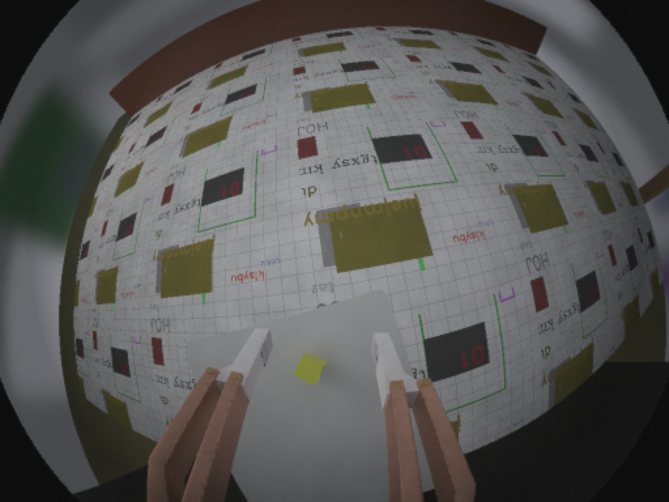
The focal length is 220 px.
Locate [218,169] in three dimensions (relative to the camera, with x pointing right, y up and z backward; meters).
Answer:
(-0.210, 0.149, -0.349)

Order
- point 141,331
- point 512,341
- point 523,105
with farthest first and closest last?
point 523,105, point 141,331, point 512,341

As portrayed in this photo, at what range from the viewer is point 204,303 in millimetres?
277

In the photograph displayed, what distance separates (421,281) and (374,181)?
15.1 cm

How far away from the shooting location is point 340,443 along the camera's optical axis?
0.662 ft

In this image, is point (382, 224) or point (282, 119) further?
point (282, 119)

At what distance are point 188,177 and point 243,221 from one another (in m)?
0.192

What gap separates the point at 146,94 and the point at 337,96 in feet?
2.938

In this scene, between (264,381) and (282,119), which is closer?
(264,381)

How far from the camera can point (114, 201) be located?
0.399 m

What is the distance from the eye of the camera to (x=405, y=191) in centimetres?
28.9

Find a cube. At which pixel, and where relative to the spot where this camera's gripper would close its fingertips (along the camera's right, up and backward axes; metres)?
(310,368), offset (-0.017, -0.065, -0.075)

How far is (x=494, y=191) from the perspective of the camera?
273 millimetres

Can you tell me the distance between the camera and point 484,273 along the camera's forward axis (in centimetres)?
24.2

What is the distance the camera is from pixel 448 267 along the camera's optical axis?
0.252 m

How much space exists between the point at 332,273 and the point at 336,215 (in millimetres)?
78

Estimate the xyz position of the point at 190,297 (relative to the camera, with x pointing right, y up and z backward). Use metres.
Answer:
(-0.218, -0.070, -0.283)

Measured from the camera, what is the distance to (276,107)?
0.381 metres
